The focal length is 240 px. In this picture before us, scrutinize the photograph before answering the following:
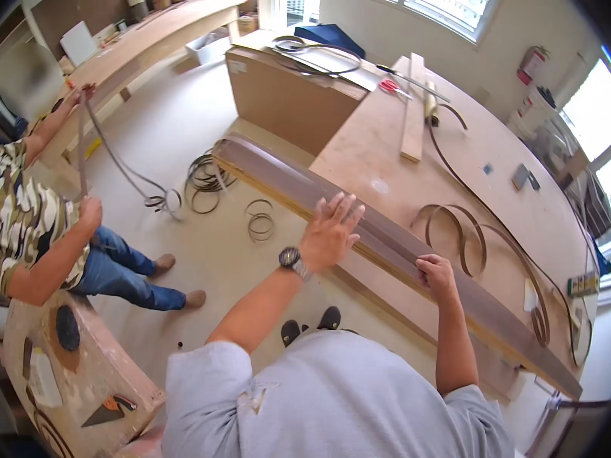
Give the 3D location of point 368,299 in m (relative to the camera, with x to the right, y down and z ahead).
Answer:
(0.367, 0.402, 1.277)

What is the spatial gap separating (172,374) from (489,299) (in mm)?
799

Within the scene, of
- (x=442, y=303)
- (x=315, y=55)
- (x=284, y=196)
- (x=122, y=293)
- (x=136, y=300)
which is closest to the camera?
(x=442, y=303)

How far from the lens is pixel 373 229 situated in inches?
21.49

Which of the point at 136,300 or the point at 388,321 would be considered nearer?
the point at 136,300

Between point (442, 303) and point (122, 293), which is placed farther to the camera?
point (122, 293)

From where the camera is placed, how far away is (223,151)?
0.605 m

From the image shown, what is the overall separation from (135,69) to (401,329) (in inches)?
101.73

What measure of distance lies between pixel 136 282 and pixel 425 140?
1.333 meters

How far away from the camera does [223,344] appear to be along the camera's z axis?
0.313m

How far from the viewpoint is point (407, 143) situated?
0.751 m

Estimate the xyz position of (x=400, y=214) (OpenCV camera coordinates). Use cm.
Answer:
(28.5, -4.4, 66.3)

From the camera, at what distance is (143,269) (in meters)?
1.195

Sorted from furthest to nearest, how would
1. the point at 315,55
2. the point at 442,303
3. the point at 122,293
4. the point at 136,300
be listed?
the point at 315,55 → the point at 136,300 → the point at 122,293 → the point at 442,303

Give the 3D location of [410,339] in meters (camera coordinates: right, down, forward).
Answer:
(0.568, 0.591, 1.074)

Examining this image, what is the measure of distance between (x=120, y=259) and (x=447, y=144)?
163.6 cm

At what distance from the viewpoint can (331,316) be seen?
4.260 ft

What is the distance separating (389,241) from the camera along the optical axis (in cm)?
52.9

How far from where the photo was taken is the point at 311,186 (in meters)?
0.575

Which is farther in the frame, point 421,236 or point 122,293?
point 122,293

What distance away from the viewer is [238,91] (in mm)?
1396

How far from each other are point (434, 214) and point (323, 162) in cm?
38.4

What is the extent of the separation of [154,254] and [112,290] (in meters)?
0.780
